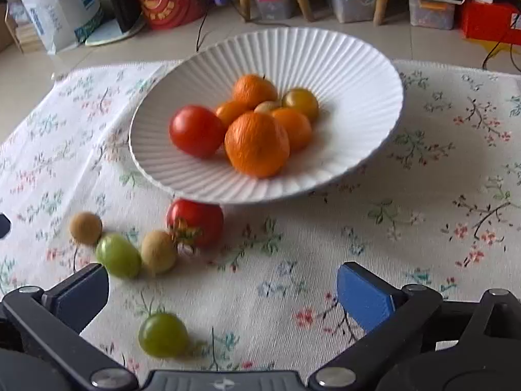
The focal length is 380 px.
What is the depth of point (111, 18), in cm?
156.5
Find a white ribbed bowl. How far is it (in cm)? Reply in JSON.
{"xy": [359, 71], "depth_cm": 28.4}
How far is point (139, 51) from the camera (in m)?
1.284
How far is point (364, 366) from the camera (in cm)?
5.8
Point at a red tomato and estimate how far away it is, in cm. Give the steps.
Position in the image: (196, 221)
Endpoints: (165, 219), (222, 229)
Apparent span = √((222 − 165)² + (229 − 219)²) = 58 px
Physical span ≈ 3.6 cm
Depth = focal length × physical span ÷ apparent span = 380 × 3.6 ÷ 58 = 23.6 cm
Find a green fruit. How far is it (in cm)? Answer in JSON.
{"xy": [118, 254], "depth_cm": 23.5}
